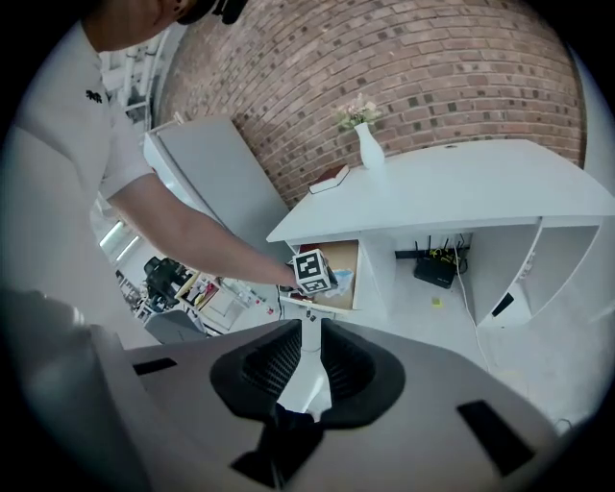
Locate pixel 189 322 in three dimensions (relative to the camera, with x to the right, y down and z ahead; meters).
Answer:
(-0.871, 0.560, 0.806)

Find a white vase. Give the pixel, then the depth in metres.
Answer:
(369,145), 0.565 metres

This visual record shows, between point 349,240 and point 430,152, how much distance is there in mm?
581

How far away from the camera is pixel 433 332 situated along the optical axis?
605mm

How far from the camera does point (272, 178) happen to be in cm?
113.2

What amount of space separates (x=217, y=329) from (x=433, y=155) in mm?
2305

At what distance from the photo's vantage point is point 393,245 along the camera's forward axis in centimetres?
100.1

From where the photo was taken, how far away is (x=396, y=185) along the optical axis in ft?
1.340

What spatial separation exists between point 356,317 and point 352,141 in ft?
3.719

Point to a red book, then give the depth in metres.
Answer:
(331, 180), 0.661 metres

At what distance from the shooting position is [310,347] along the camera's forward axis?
92.5cm

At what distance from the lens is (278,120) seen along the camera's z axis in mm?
767

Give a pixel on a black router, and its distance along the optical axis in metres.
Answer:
(433,269), 0.839 metres

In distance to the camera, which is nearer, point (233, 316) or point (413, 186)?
point (413, 186)

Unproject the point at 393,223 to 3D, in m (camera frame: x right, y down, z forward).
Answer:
(0.184, -0.048, 0.293)

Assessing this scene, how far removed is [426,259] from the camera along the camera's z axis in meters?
0.921

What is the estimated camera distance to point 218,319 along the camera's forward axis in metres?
1.684

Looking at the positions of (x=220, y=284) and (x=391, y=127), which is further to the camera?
(x=220, y=284)

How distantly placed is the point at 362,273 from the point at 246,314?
5.121 ft

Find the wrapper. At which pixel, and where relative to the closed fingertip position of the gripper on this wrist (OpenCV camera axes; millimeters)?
(345, 282), offset (123, 66, 350)

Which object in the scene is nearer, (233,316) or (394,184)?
(394,184)
